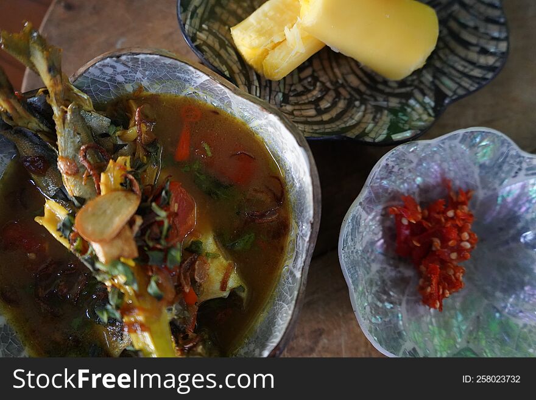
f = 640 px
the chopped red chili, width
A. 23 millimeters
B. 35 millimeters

B

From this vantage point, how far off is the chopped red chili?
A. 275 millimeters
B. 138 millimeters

A

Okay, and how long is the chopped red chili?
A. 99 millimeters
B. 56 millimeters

B

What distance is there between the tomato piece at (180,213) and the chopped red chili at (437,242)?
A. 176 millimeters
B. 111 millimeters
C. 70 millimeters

B

